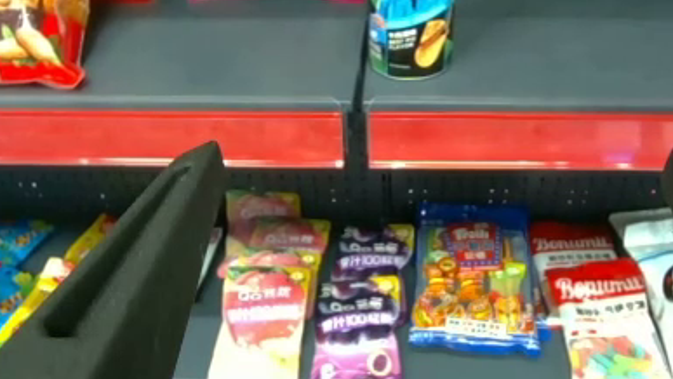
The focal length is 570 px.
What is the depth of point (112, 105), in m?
0.41
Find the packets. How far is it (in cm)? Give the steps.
Location: (458, 277)
Edges: (419, 274), (531, 283)
Size in pixels = √((531 - 419)² + (283 - 274)²) = 112 px
True size ≈ 15.0 cm
Distance from the camera = focal length · true size / size in pixels = 570 · 15.0 / 112 = 76.3 cm
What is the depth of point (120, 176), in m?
0.88
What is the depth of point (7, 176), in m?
0.89
